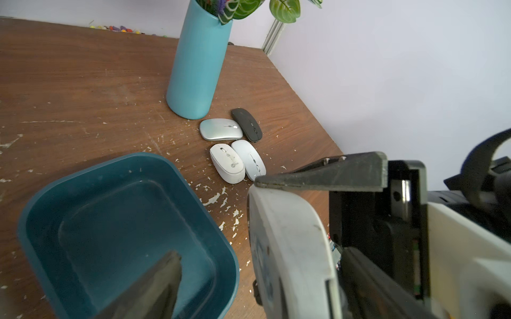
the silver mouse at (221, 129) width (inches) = 2.1
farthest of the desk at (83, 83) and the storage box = desk
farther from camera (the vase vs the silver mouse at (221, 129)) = silver mouse
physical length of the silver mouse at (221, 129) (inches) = 4.1
